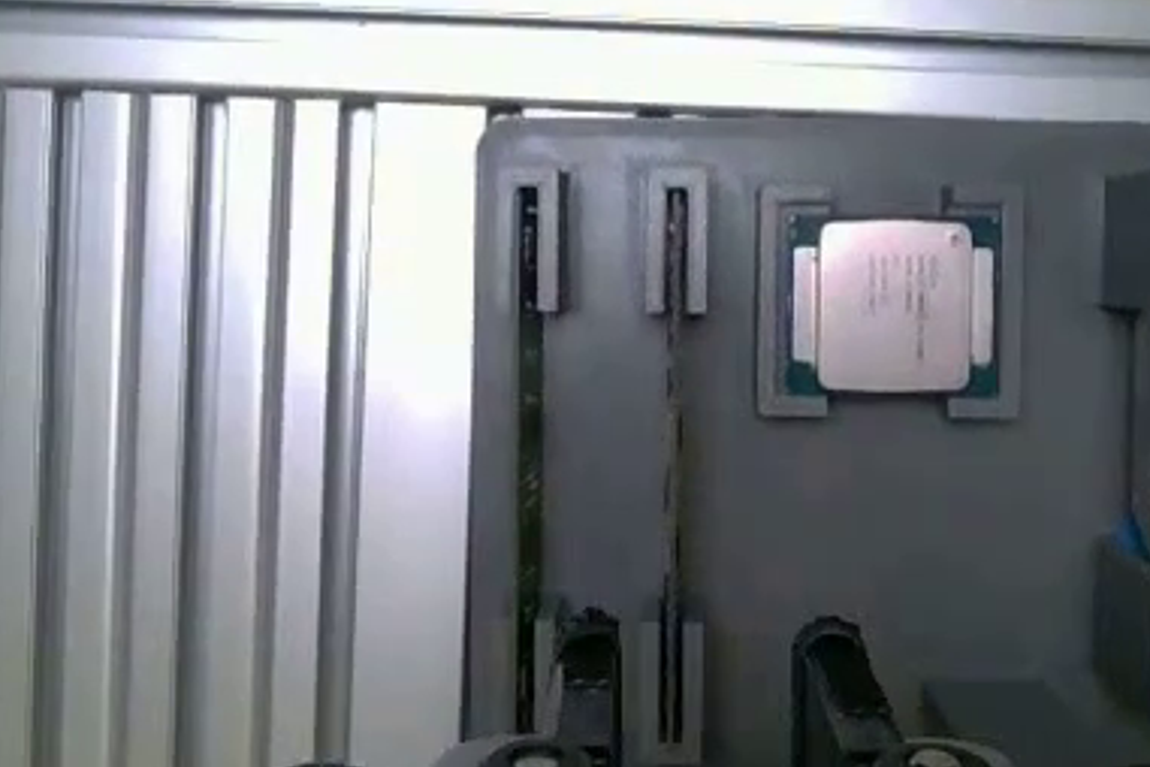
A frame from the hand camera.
The distance between the lens and the square silver processor @ (894, 279) is 0.288 m.
From the image, the width of the square silver processor @ (894, 279) is estimated at 0.037 m.
